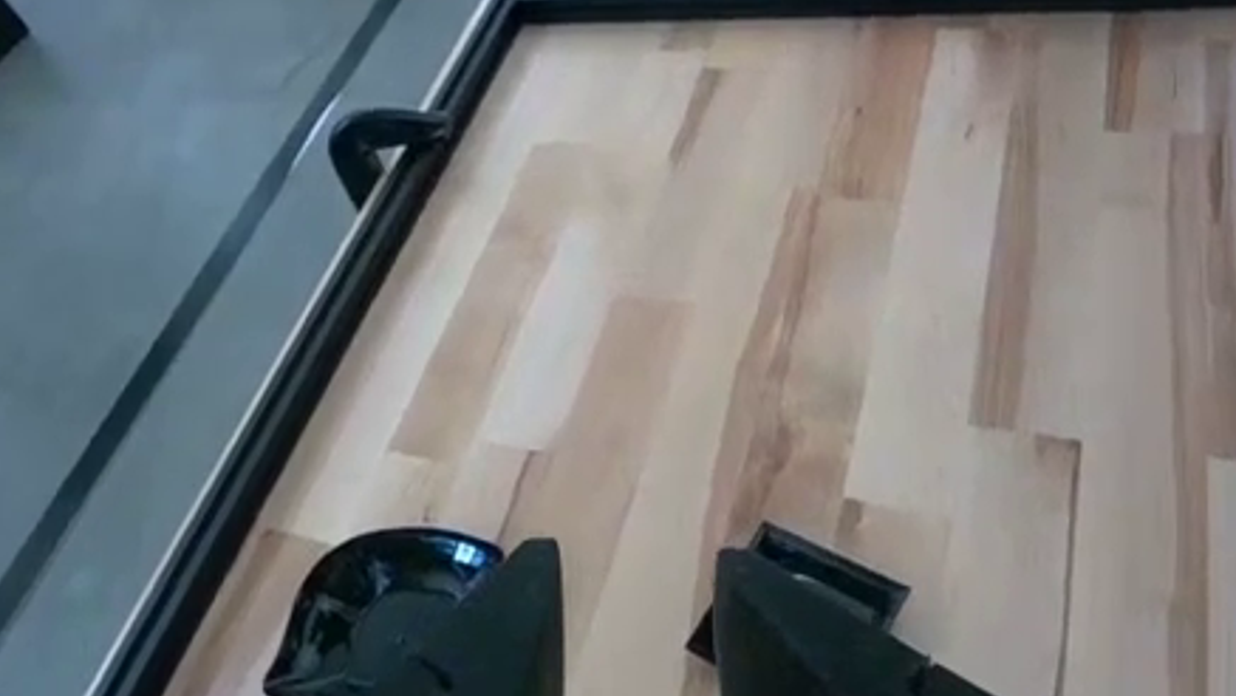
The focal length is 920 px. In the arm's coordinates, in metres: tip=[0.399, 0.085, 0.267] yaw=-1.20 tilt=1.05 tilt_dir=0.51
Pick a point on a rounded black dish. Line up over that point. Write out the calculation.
Rounded black dish: pixel (357, 615)
Going straight down, the gripper lands: below the picture
Gap right in the picture ≈ -0.155 m
Gap up in the picture ≈ 0.130 m
Picture right, in the arm's axes = (cos(yaw), sin(yaw)) = (cos(-1.20), sin(-1.20)) = (0.362, -0.932)
Picture up, in the arm's axes = (-sin(yaw), cos(yaw)) = (0.932, 0.362)
Move = gap right × picture right + gap up × picture up = -0.155 × (0.362, -0.932) + 0.130 × (0.932, 0.362) = (0.065, 0.192) m
Target = tip + move = (0.399, 0.085) + (0.065, 0.192) = (0.464, 0.277) m
Length of the move = √(0.065² + 0.192²) = 0.203 m
Lined up already (within 0.02 m)? 0.203 ≥ 0.02, so no
